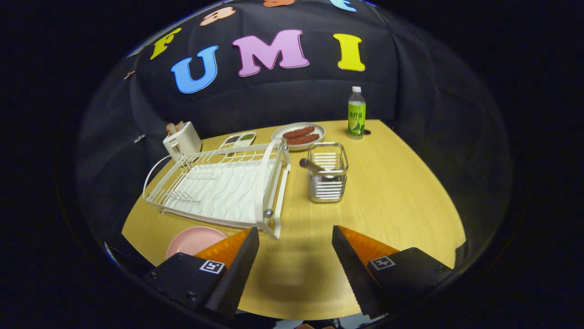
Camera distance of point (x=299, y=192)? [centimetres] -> 33.8 cm.
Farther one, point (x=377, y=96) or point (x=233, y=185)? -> Point (x=377, y=96).
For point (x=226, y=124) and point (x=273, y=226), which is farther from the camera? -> Point (x=226, y=124).
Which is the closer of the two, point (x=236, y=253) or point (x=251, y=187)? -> Point (x=236, y=253).
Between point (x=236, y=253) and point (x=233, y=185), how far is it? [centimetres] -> 31.8 cm.
